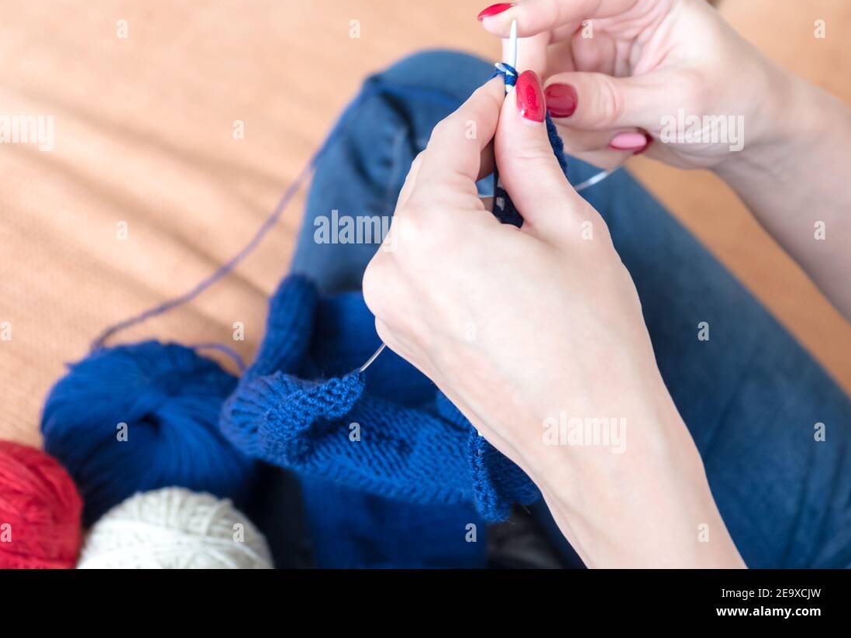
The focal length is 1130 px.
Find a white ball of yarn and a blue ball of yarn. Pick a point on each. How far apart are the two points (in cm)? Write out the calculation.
White ball of yarn: pixel (173, 534), depth ≈ 50.2 cm
Blue ball of yarn: pixel (142, 425), depth ≈ 56.7 cm
Offset across the image ≈ 4.7 cm
Depth offset = 56.7 - 50.2 = 6.5 cm
Straight-line distance = √(offset across the image² + depth offset²) = √(4.7² + 6.5²) = 8.0 cm
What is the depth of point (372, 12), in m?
0.769
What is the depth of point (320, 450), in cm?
49.5
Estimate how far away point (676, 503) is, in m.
0.384
